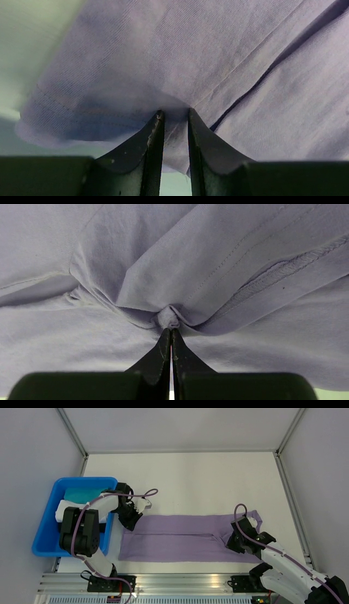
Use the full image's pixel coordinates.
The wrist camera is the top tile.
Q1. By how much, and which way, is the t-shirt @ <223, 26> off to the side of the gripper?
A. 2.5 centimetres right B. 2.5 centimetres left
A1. A.

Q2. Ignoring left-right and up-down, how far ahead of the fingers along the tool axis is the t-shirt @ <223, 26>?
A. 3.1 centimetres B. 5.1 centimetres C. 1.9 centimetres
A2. C.

